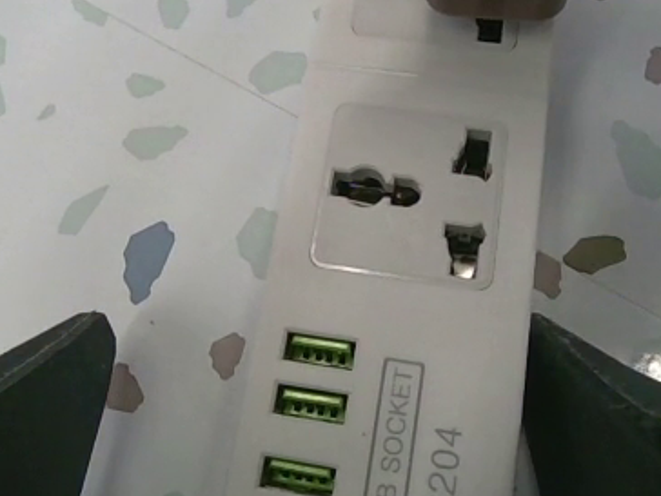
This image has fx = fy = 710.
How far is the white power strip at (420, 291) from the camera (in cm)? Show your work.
Real size ≈ 4.7 cm
Edge pixels: (271, 268), (531, 309)
Size in pixels = √((531 - 271)² + (309 - 268)²) = 263 px
Distance = focal length · real size / size in pixels = 710 · 4.7 / 263 = 12.7 cm
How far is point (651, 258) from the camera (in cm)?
15.8
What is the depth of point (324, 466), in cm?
12.0
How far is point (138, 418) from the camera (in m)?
0.155
